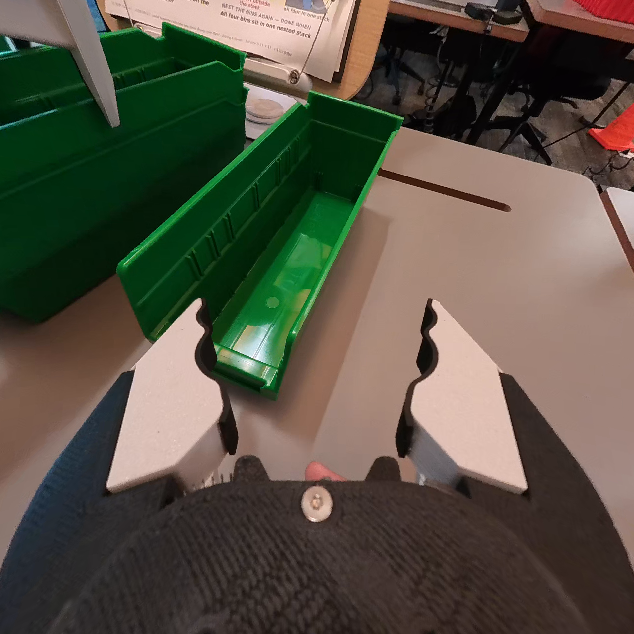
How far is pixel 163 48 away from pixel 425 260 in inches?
14.22

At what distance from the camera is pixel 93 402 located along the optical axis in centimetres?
19.9

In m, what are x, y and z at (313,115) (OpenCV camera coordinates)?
(-0.004, -0.223, 0.297)

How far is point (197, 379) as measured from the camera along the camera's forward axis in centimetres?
8.0

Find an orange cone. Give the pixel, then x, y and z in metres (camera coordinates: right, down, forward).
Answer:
(615, 133), at (2.449, -1.507, 2.209)

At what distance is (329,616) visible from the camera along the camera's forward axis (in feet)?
0.124

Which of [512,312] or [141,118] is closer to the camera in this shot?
[141,118]

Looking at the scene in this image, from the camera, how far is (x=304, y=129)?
0.293 m

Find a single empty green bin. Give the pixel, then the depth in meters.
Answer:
(291,257), 0.295 meters

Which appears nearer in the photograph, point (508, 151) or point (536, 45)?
point (536, 45)

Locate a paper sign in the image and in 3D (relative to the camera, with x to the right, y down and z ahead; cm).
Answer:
(274,19), at (-4.6, -31.5, 28.4)

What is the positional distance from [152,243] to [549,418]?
33.4 centimetres

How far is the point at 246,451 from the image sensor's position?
194 millimetres

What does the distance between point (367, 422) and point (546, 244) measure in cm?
35.3

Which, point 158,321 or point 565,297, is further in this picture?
point 565,297

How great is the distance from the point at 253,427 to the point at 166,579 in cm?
17.0

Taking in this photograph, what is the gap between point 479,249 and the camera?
338 millimetres

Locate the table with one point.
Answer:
(481,309)

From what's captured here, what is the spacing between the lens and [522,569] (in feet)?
0.138

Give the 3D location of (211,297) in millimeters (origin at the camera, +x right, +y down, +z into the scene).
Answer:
(-90, -17, 228)

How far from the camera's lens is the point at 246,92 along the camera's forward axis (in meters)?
0.276
